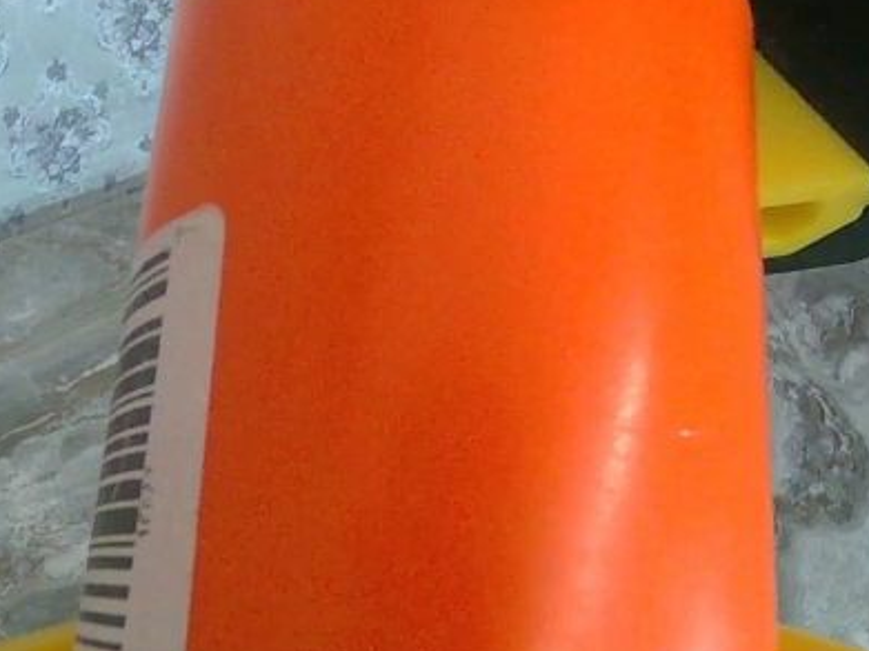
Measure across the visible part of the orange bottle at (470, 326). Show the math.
Real size ≈ 4.9 cm
Endpoints: (125, 326), (763, 326)
Size in pixels = 763 - 125 = 638 px
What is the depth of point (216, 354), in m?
0.06
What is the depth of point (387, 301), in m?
0.06
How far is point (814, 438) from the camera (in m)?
0.49
